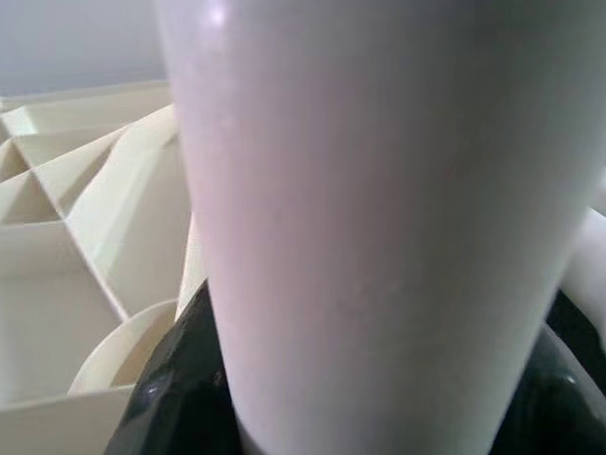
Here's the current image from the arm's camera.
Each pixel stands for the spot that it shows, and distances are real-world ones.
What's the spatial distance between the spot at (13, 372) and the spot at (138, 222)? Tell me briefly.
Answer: Close to 11.7 cm.
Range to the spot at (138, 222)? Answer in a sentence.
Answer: I'd estimate 26.5 cm.
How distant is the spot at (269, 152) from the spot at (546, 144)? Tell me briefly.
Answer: 3.2 cm or so.
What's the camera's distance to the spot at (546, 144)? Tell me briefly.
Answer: Somewhere near 4.5 cm.
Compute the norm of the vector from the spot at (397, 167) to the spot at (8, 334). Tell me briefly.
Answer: Just about 21.6 cm.
